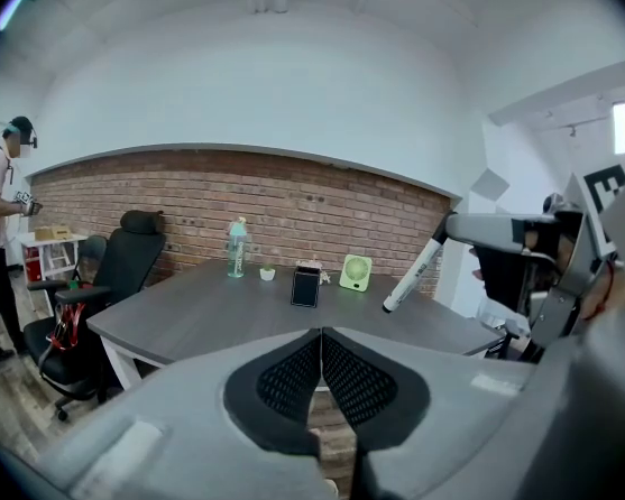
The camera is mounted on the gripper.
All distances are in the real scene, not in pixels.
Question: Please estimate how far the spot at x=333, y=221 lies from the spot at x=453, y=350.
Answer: 0.906 metres

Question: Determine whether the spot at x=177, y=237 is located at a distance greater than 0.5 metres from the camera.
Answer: yep

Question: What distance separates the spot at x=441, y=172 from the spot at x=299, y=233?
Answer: 1.117 metres

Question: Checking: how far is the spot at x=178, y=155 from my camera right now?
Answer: 0.905 metres

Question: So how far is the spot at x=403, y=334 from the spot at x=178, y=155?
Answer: 1.553 metres

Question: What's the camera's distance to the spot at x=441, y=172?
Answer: 0.958 metres

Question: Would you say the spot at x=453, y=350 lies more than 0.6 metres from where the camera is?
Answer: nope

